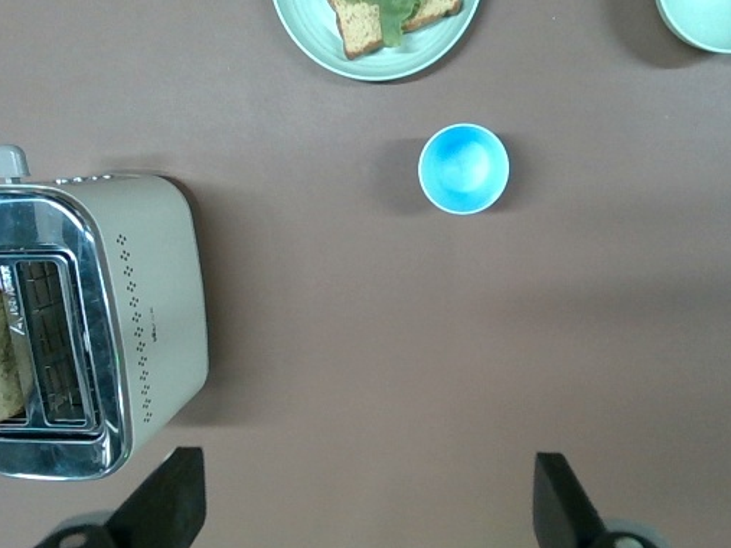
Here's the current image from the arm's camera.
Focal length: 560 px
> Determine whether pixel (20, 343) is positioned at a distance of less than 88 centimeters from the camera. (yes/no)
Yes
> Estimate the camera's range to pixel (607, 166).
53 centimeters
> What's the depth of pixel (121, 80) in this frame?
59 centimeters
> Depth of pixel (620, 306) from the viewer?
56 centimeters
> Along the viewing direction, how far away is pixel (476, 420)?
61 centimeters
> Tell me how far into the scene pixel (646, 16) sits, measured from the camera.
50 centimeters
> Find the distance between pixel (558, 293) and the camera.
57 centimeters
